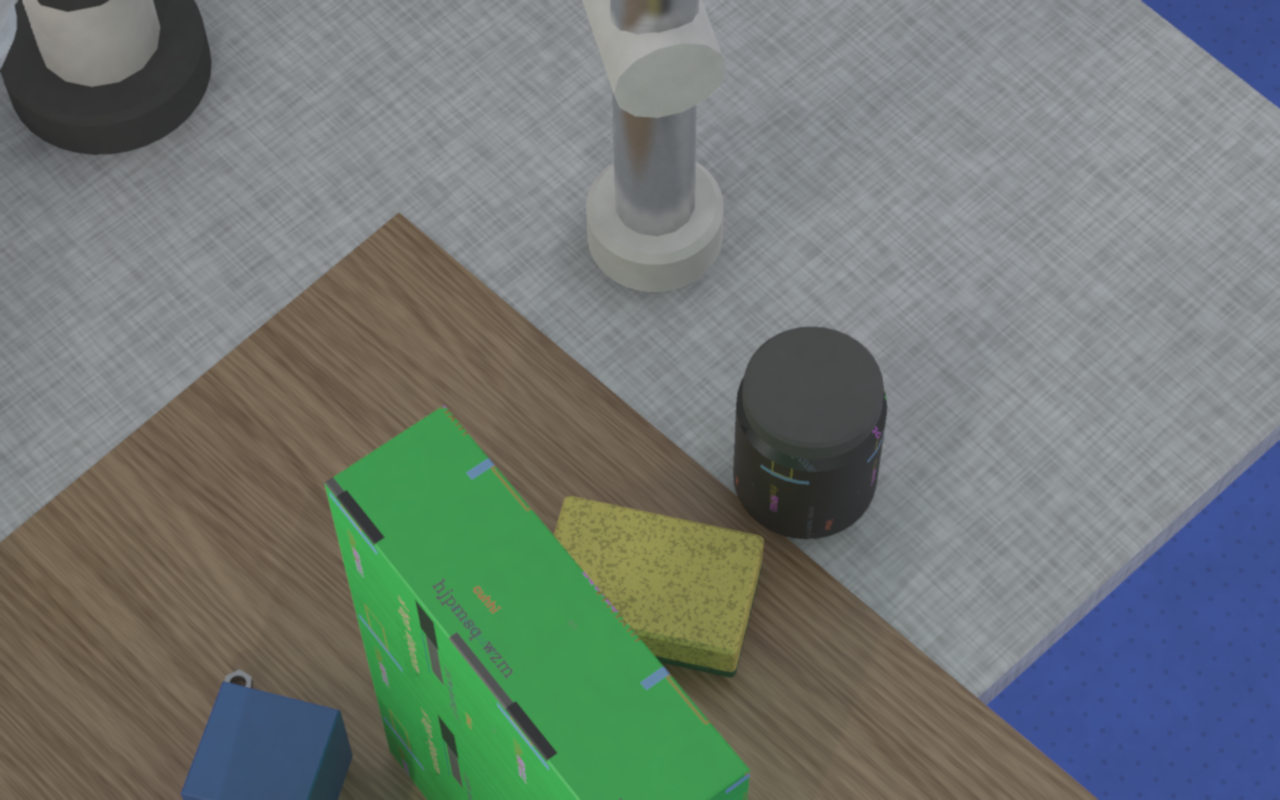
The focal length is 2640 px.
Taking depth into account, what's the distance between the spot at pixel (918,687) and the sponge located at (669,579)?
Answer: 0.13m
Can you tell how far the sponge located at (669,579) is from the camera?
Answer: 1.29m
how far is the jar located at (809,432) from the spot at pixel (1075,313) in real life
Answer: 0.22m
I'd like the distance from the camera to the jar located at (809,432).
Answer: 1.25m
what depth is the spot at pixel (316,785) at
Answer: 1.21m
